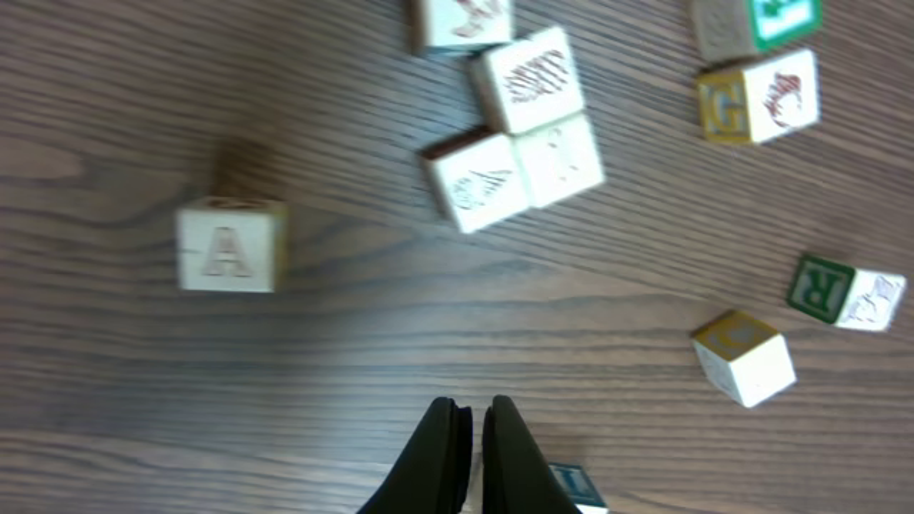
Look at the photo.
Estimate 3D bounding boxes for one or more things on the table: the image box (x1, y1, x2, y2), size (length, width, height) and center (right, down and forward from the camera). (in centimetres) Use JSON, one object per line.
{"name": "white letter block", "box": [177, 197, 287, 293], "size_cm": [3.3, 3.2, 3.2], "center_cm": [-8.3, -0.7, 17.7]}
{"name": "yellow and white block", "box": [697, 49, 820, 144], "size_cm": [3.5, 3.0, 3.0], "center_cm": [12.8, -6.8, 19.9]}
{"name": "white letter block", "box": [693, 311, 795, 408], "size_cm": [3.5, 3.4, 3.0], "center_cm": [14.3, 5.1, 23.6]}

